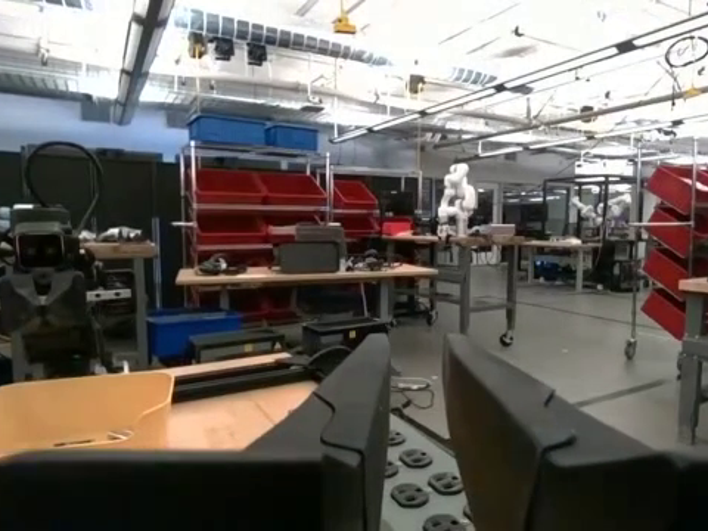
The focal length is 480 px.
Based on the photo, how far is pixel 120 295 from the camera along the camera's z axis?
1.913ft

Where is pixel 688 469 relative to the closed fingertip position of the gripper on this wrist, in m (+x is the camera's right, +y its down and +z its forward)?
(0.011, -0.004, -0.073)

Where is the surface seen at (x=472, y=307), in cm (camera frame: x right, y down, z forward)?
(102.5, 36.3, 409.3)

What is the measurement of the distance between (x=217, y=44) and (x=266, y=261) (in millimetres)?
1942

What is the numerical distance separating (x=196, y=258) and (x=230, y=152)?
0.845 m

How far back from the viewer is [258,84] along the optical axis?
15.093ft

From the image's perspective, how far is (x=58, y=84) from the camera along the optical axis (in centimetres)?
416.4

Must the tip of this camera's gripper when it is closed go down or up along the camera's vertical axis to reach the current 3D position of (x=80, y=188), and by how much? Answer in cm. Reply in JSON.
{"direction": "up", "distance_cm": 56.2}

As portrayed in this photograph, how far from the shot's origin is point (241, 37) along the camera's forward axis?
12.209 feet

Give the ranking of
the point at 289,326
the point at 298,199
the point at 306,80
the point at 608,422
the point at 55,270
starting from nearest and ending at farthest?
1. the point at 55,270
2. the point at 608,422
3. the point at 289,326
4. the point at 298,199
5. the point at 306,80

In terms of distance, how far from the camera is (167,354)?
8.586 ft

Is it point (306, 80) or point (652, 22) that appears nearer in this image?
point (652, 22)

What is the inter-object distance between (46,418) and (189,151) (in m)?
3.200

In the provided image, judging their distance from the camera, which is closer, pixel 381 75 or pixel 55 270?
pixel 55 270

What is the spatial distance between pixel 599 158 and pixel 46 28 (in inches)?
217.67

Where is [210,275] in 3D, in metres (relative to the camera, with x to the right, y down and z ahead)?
(-0.941, 0.064, 3.179)

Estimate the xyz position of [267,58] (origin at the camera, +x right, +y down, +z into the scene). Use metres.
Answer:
(-0.807, -1.945, 4.532)

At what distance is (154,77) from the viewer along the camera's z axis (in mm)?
4315

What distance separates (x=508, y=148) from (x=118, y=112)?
13.383 ft

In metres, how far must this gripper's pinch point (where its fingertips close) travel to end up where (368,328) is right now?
2.801

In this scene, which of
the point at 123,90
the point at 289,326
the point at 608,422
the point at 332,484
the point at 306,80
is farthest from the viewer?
the point at 306,80

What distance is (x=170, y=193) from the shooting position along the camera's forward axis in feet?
12.352

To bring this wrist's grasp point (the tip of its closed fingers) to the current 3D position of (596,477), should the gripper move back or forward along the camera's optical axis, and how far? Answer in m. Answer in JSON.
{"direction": "back", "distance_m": 0.061}

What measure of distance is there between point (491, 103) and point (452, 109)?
0.474 m

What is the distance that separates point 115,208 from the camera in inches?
142.59

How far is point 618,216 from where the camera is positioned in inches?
216.01

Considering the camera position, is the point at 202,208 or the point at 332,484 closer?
the point at 332,484
